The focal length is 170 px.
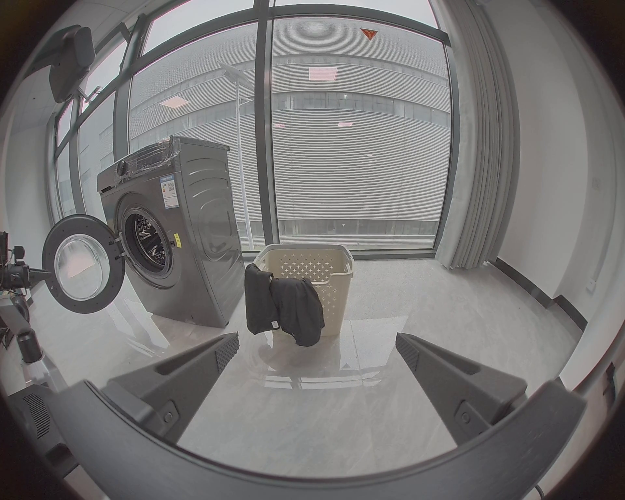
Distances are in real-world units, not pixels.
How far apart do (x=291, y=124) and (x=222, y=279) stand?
1066 mm

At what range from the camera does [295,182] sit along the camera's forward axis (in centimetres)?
117.5

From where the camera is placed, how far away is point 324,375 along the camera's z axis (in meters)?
0.542

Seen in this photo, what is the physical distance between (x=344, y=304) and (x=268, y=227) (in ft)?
2.558

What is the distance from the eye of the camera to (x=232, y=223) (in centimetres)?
82.4

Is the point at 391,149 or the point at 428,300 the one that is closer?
the point at 428,300

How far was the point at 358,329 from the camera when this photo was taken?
737 millimetres

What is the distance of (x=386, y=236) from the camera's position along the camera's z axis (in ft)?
4.480

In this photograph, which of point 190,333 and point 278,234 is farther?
point 278,234

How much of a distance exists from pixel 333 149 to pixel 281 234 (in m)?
0.757

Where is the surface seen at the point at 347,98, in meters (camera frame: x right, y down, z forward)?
(0.238, -1.042, 0.908)

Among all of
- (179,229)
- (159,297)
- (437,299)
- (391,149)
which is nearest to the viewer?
(179,229)

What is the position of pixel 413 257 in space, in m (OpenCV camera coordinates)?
(0.886, 0.073, 1.355)

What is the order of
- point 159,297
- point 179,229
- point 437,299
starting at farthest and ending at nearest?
point 437,299
point 159,297
point 179,229

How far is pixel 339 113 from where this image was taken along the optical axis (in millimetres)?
962

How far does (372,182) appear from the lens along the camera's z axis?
3.852 ft

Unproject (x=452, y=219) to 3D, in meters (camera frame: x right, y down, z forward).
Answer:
(1.051, -0.228, 1.042)

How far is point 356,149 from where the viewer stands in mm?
1072

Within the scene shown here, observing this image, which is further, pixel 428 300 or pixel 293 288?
pixel 428 300

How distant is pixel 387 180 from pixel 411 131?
1.441ft

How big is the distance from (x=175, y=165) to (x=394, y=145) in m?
1.309

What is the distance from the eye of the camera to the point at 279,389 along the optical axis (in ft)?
1.608

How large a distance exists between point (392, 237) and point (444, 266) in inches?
20.65
